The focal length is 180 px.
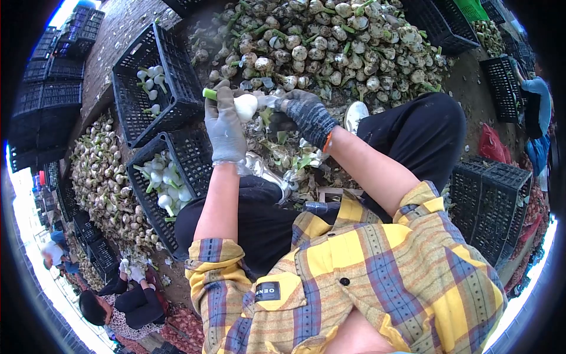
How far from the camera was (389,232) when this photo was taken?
0.206m

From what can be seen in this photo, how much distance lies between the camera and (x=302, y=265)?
0.756 ft

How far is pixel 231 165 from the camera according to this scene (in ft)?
0.890

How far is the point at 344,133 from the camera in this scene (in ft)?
0.884

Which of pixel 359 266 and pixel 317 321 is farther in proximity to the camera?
pixel 359 266

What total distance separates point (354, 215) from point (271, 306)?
225 millimetres

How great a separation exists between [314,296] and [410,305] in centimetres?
11.8

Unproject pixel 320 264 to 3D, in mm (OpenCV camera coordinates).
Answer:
(48, 121, 224)

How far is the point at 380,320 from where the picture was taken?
10.9cm

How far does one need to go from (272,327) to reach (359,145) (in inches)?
11.17

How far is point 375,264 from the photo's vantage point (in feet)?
0.596

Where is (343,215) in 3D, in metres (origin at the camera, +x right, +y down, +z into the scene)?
(0.113, 0.076, 0.332)

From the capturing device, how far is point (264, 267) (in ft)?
1.097

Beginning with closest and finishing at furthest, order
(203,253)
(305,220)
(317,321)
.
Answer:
(317,321)
(203,253)
(305,220)

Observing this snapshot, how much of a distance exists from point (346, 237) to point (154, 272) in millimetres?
1439

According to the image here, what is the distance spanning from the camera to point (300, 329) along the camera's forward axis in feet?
0.493

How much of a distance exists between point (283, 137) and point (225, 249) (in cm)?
47.3

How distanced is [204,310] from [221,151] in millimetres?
246

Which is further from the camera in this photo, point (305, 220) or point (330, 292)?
point (305, 220)

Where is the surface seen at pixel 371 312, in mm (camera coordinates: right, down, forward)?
(81, 128, 119)

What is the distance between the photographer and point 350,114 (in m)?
0.590

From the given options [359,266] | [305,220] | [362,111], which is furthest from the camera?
[362,111]

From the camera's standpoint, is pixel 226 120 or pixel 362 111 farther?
pixel 362 111
